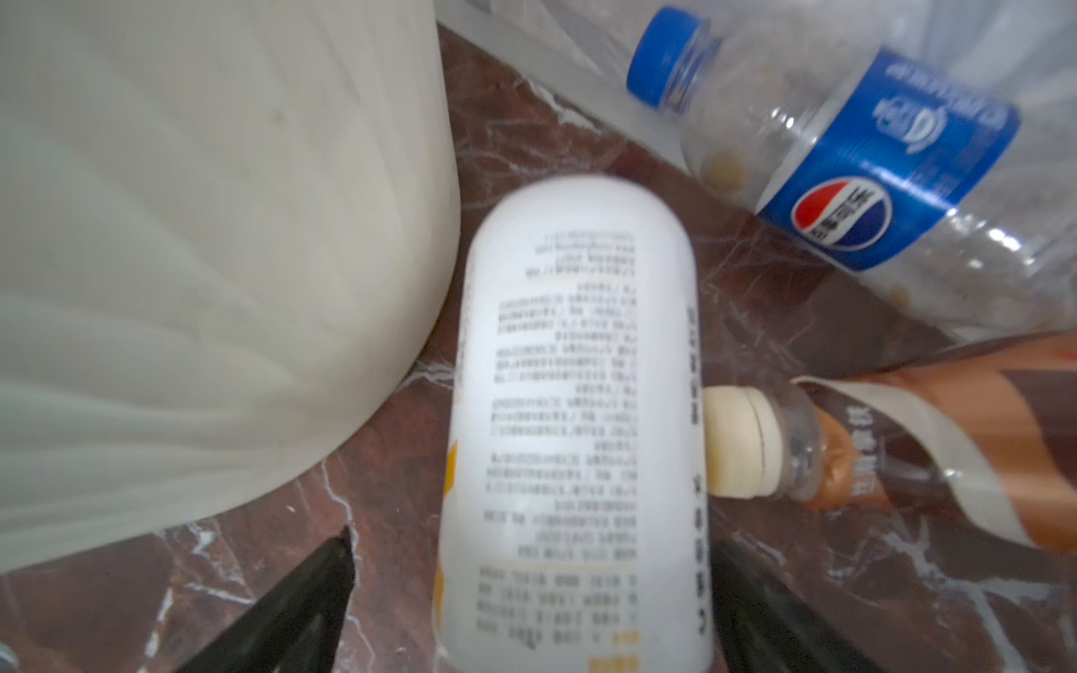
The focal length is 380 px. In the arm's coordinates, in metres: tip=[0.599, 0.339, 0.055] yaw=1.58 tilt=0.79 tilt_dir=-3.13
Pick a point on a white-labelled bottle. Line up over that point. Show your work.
White-labelled bottle: pixel (574, 578)
Where the gripper would land: (520, 555)
Error right in the image ≈ 0.010 m
Error up in the image ≈ 0.002 m
Image right, in the arm's axes = (cos(yaw), sin(yaw)) = (cos(1.58), sin(1.58)) = (-0.009, 1.000)
Image up, in the arm's axes = (-sin(yaw), cos(yaw)) = (-1.000, -0.009)
Move = error right · image right + error up · image up = 0.010 · (-0.009, 1.000) + 0.002 · (-1.000, -0.009) = (-0.002, 0.010) m
Goal = tip + move = (0.599, 0.339) + (-0.002, 0.010) = (0.597, 0.349) m
Distance to move = √((-0.002)² + 0.010²) = 0.010 m
Lined up before moving (within 0.02 m)? 0.010 < 0.02, so yes
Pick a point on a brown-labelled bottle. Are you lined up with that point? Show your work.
Brown-labelled bottle: pixel (948, 438)
Where the gripper would land: (520, 555)
Error right in the image ≈ 0.111 m
Error up in the image ≈ 0.026 m
Image right, in the arm's axes = (cos(yaw), sin(yaw)) = (cos(1.58), sin(1.58)) = (-0.009, 1.000)
Image up, in the arm's axes = (-sin(yaw), cos(yaw)) = (-1.000, -0.009)
Move = error right · image right + error up · image up = 0.111 · (-0.009, 1.000) + 0.026 · (-1.000, -0.009) = (-0.027, 0.111) m
Goal = tip + move = (0.599, 0.339) + (-0.027, 0.111) = (0.572, 0.450) m
Distance to move = √((-0.027)² + 0.111²) = 0.114 m
Lined up (within 0.02 m)? 0.114 ≥ 0.02, so no
